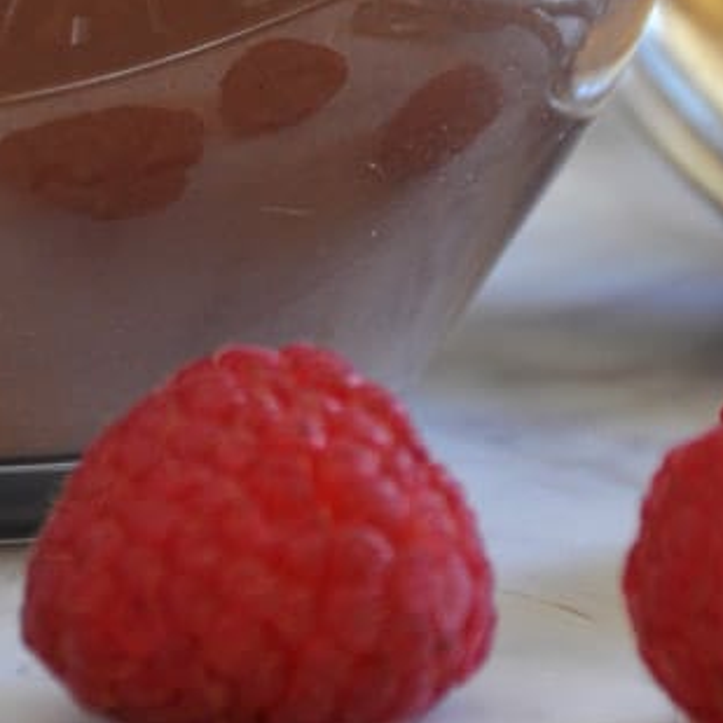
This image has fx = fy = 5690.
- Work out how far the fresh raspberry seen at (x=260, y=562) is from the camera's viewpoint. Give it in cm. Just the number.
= 27.2
